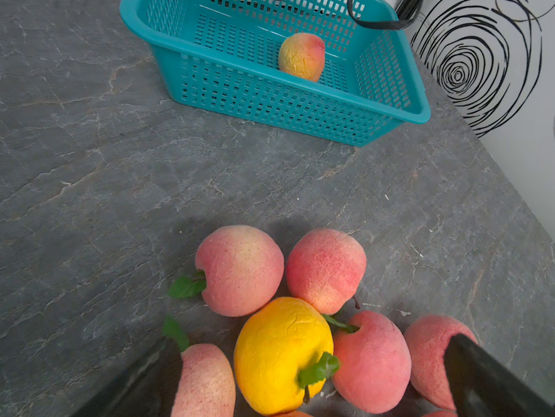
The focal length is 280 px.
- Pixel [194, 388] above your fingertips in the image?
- no
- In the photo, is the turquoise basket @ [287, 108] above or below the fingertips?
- above
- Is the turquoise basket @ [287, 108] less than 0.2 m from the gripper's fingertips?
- no
